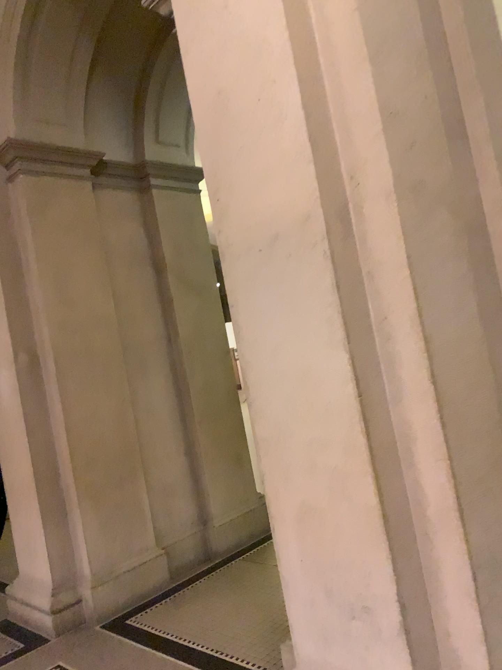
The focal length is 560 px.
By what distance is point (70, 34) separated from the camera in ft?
12.5

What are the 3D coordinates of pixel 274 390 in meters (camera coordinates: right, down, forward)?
(0.09, 0.24, 2.14)

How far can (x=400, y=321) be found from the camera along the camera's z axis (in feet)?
6.30

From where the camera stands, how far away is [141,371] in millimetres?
4293

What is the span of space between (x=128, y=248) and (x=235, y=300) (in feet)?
8.05

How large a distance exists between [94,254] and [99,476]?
1590 mm

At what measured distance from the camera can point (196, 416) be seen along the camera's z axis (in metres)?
4.55

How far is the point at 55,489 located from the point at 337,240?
2770mm

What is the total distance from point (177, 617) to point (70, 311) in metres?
2.11

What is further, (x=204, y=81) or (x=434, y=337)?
(x=204, y=81)

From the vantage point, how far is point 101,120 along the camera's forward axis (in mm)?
4281

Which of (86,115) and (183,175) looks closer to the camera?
(86,115)

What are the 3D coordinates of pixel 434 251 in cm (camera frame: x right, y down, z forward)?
(70, -29, 211)

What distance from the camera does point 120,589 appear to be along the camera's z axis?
3.76 meters

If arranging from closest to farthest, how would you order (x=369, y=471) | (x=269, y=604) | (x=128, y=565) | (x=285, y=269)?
(x=369, y=471)
(x=285, y=269)
(x=269, y=604)
(x=128, y=565)

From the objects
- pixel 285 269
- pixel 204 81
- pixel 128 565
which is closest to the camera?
pixel 285 269

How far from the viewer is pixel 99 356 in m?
3.97

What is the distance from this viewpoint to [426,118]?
7.32 ft

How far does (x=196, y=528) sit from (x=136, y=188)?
2.77 meters

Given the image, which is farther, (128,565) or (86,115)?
(86,115)

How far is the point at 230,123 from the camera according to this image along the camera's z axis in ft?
7.09

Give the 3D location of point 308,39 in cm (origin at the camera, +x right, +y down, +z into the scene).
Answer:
(21, -105, 203)

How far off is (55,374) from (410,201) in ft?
8.78
